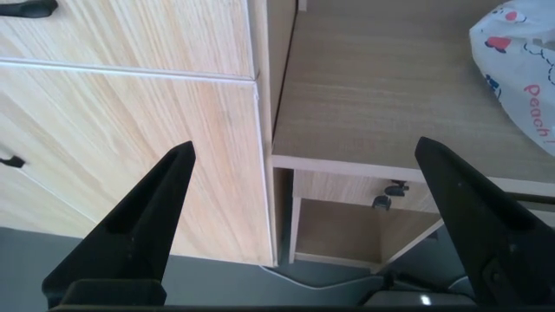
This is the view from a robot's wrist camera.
Question: How far into the scene is pixel (x=408, y=29), counting from the camera? Answer in a sentence.
Answer: The camera is 51.0 centimeters from pixel (x=408, y=29).

Question: Would you say pixel (x=493, y=216) is behind pixel (x=362, y=44), depth-wise, from the camera's view? (yes/no)
Answer: No

Question: How far is pixel (x=454, y=270) from me, looking through this camera? Answer in a sentence.
Answer: I'd estimate 96.7 centimeters.

Question: Which is the closer of the two, pixel (x=490, y=237) or pixel (x=154, y=145)? Tell me briefly.
Answer: pixel (x=490, y=237)

